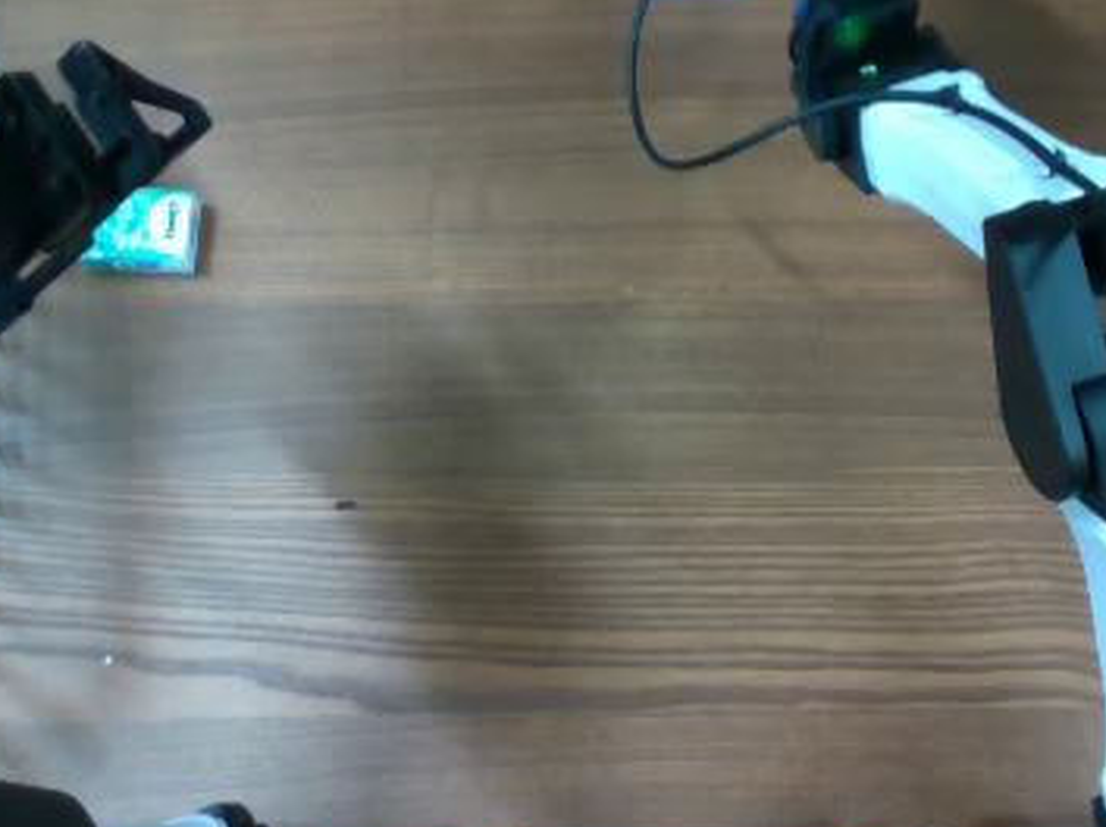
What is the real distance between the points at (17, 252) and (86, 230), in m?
0.030
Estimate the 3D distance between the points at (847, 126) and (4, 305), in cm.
43.7
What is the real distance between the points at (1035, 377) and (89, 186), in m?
0.405
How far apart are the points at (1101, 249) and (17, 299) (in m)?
0.499
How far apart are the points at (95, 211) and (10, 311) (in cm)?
9.4
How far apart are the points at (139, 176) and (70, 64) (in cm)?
6.2
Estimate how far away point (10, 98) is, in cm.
61.2
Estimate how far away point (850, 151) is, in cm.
78.3
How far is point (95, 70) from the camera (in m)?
0.625
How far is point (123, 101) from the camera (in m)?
0.621
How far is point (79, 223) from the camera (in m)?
0.622
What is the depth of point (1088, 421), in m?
0.578
